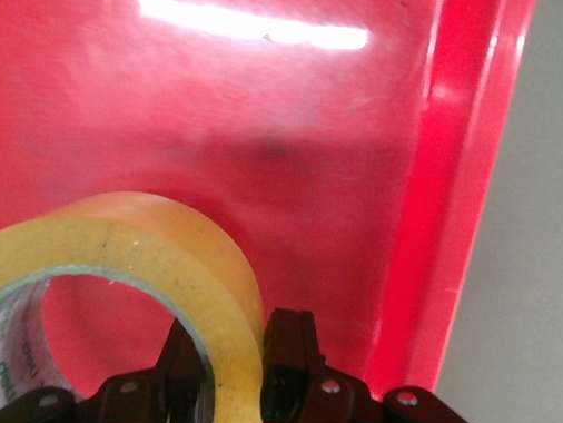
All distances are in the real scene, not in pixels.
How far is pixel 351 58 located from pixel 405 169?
56 millimetres

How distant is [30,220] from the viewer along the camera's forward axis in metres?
0.114

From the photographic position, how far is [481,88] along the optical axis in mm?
166

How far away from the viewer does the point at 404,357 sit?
205 millimetres

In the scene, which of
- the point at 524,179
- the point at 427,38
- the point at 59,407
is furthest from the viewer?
the point at 524,179

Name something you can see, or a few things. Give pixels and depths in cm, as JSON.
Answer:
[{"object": "red tray", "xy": [245, 118], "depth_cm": 19.2}, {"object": "tape", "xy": [111, 262], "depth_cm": 11.6}]

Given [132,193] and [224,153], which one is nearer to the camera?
[132,193]

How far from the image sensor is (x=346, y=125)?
0.637 feet

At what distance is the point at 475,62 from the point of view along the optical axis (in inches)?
6.60

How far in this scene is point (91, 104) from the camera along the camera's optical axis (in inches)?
7.45

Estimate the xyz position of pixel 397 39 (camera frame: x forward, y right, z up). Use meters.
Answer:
(0.185, 0.050, 0.075)

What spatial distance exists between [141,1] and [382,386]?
0.212 m

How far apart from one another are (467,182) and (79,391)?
0.219 m

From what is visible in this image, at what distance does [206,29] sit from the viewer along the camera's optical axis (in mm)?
182

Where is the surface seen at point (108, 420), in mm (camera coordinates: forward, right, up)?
(89, -36, -43)

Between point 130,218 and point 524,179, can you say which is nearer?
point 130,218

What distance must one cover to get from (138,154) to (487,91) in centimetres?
15.0

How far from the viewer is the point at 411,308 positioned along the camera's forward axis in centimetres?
20.1
